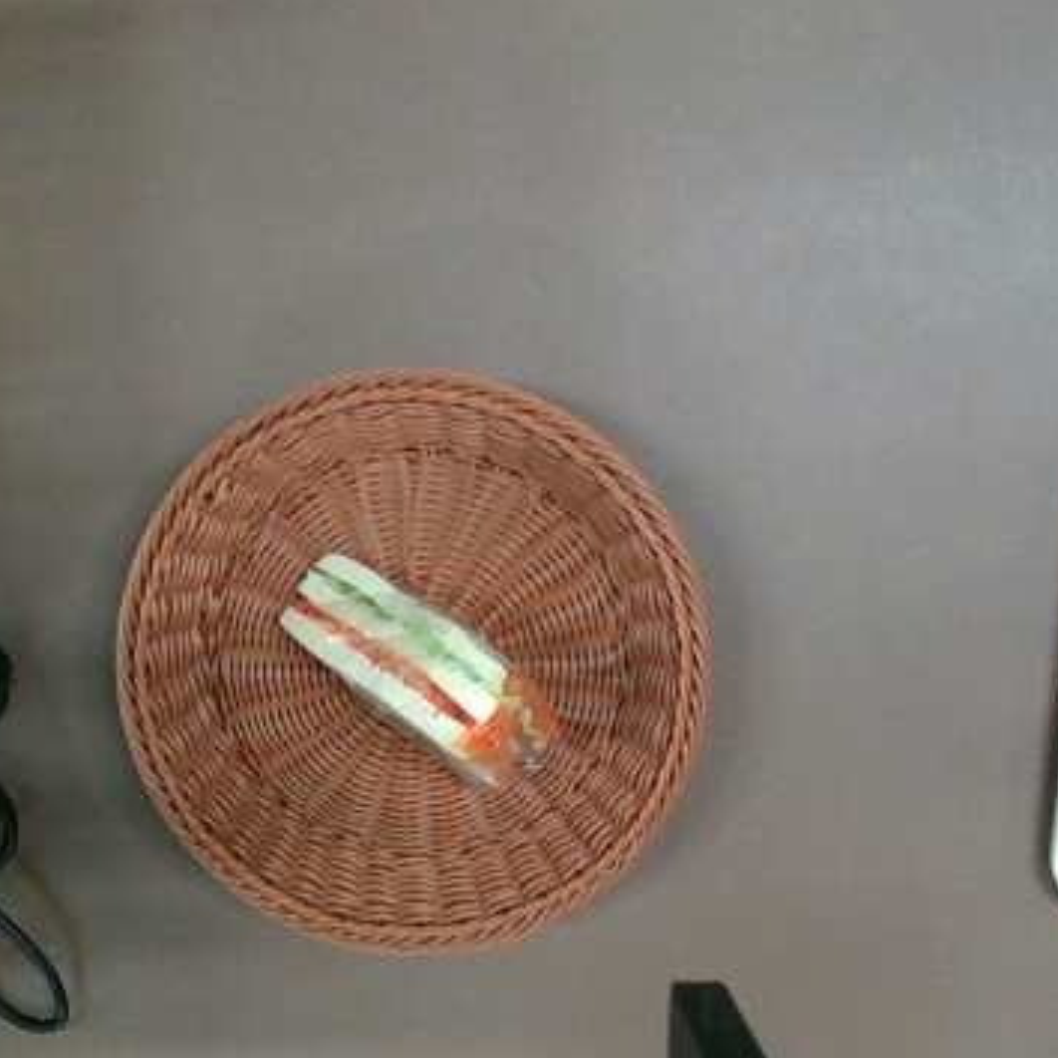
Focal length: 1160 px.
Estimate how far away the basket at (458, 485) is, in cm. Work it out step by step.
True span ≈ 29.1 cm
Edges: (118, 660), (706, 660)
Span in the image = 706 − 118 = 588 px
Distance = focal length × true span / span in the image = 1160 × 29.1 / 588 = 57.4 cm
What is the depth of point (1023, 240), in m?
0.58
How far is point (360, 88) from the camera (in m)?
0.57
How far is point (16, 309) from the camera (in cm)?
59.8
